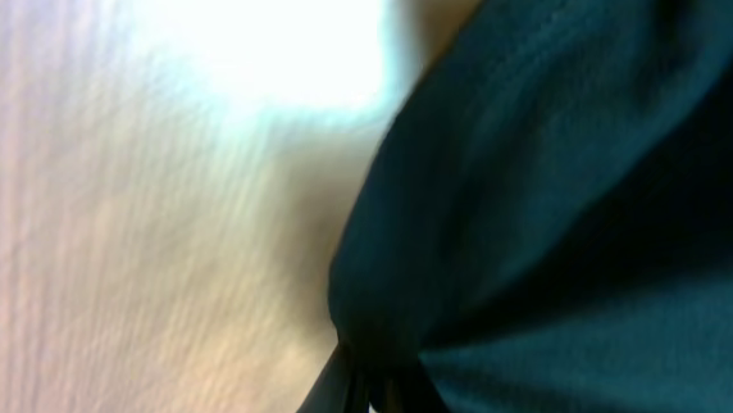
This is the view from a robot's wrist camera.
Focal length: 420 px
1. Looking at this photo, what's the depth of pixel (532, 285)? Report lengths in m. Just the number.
0.108
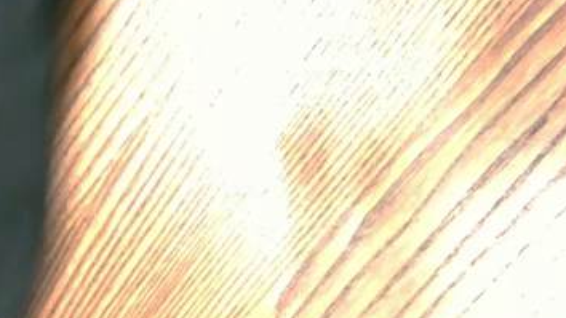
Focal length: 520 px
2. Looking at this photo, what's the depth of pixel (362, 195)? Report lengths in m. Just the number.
0.210
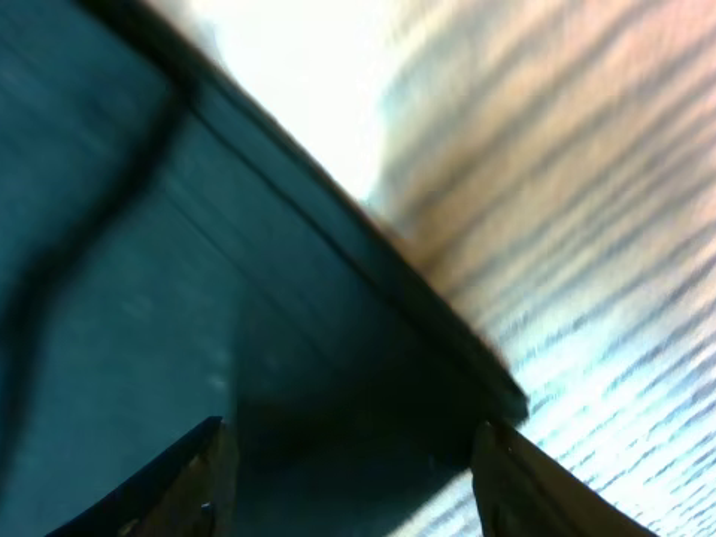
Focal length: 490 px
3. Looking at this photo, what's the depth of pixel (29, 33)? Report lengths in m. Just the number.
0.103
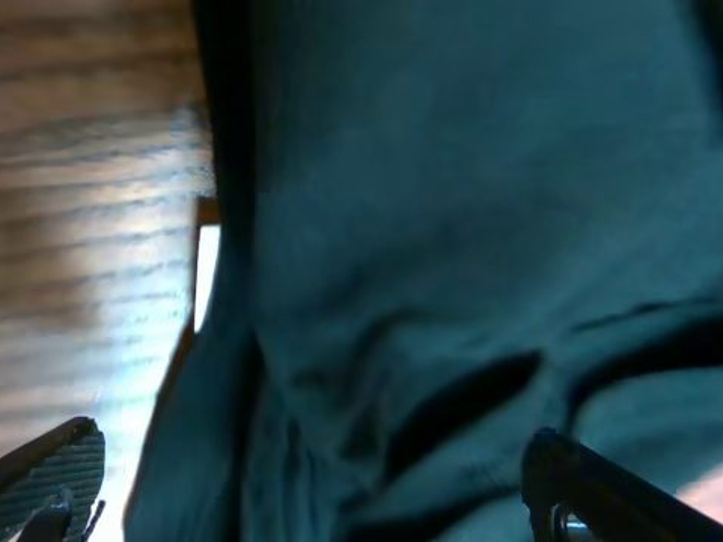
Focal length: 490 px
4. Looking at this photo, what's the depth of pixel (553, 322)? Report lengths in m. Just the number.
0.154
